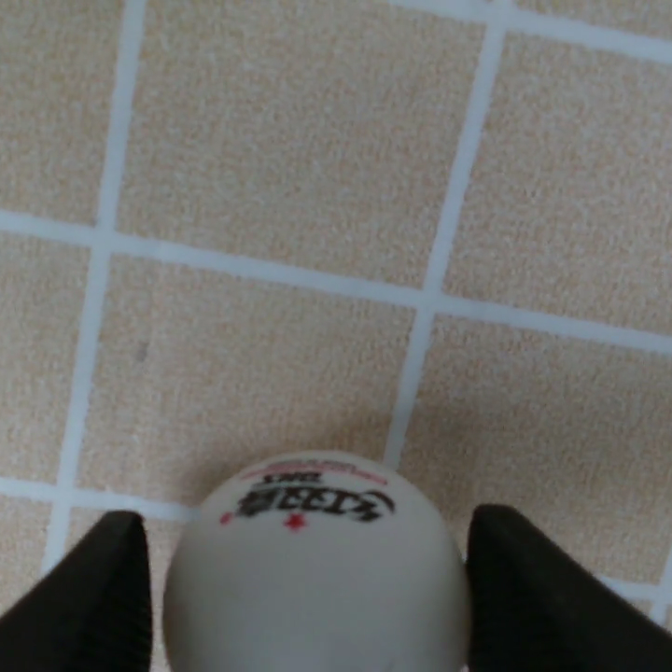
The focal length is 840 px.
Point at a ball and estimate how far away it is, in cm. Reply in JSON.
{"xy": [316, 581], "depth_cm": 9.3}
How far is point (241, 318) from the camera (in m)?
0.12
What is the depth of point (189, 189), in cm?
11.9
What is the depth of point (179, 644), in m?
0.10
